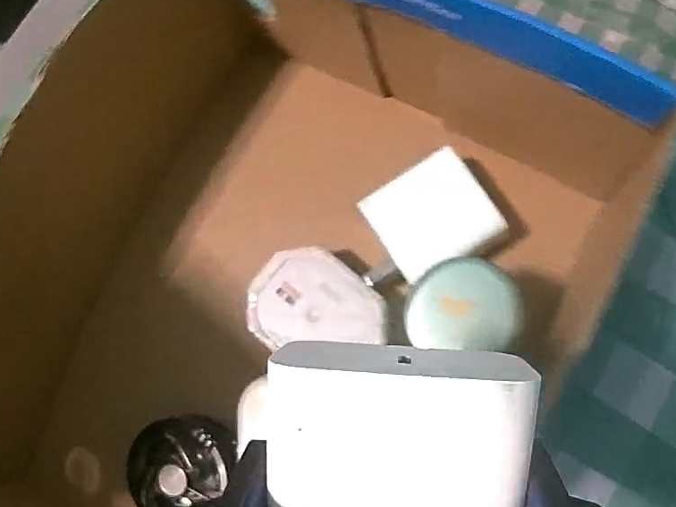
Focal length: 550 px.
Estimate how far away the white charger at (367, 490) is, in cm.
10.5
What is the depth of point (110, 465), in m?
0.267
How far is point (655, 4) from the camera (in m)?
0.582
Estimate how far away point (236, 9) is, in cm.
25.0
